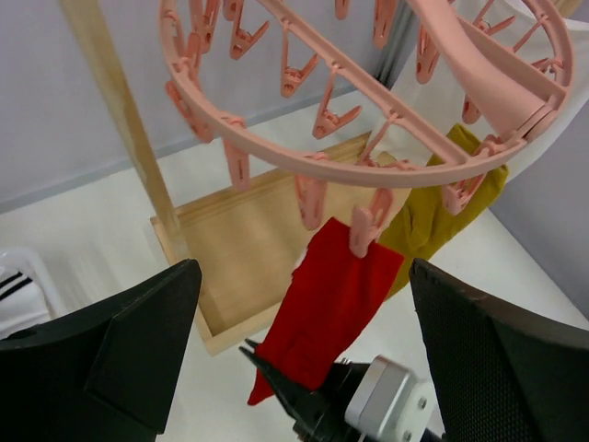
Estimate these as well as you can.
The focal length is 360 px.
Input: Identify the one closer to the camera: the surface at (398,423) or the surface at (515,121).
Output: surface at (398,423)
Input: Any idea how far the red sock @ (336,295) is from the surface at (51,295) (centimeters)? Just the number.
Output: 39.8
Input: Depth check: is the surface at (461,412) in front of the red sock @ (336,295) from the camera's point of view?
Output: Yes
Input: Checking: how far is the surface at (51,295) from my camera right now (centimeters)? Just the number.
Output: 45.8
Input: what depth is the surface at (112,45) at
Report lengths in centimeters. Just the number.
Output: 19.7
